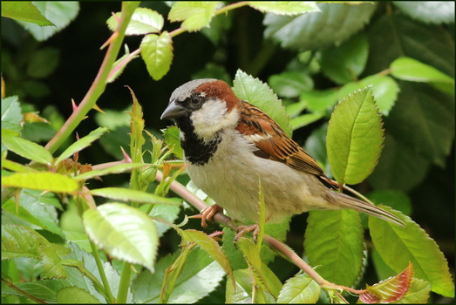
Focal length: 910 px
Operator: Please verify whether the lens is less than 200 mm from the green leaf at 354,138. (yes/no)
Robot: No.
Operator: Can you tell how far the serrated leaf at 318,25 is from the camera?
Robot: 642 mm.
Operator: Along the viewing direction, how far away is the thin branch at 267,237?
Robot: 433 mm.
